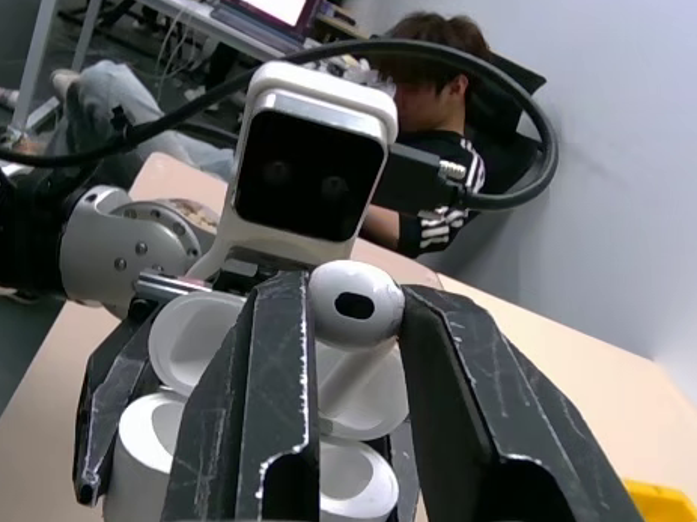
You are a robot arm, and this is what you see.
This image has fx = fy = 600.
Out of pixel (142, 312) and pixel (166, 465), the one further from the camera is pixel (142, 312).
